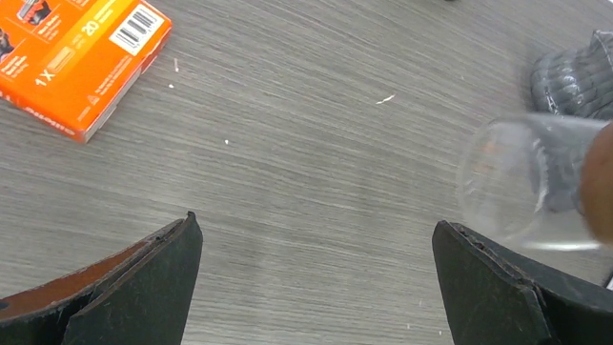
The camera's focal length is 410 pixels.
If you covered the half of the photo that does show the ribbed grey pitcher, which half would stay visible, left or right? left
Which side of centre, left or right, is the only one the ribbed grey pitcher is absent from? left
